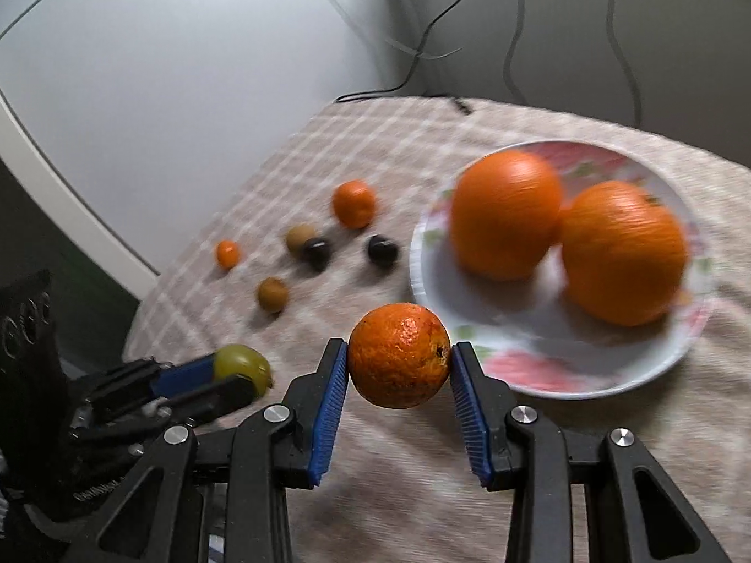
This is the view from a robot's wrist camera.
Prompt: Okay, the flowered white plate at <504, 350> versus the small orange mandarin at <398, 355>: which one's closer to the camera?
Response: The small orange mandarin sits closer.

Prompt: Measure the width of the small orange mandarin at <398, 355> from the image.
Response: Close to 3.5 cm.

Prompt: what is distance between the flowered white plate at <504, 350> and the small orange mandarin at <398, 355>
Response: roughly 7.0 cm

